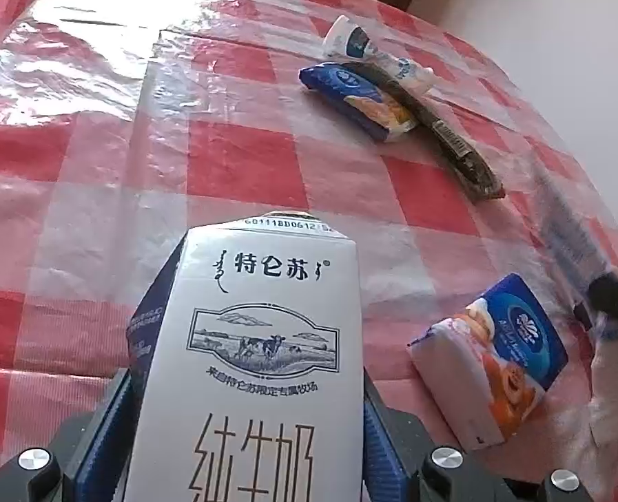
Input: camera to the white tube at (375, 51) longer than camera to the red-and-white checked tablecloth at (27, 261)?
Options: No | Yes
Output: Yes
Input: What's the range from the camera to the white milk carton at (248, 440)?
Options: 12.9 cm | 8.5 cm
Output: 8.5 cm
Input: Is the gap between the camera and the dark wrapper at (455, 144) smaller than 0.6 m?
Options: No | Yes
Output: Yes
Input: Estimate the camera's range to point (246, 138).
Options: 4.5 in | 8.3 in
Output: 8.3 in
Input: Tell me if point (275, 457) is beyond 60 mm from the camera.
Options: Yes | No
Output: Yes
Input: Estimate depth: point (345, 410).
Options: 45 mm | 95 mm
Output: 95 mm
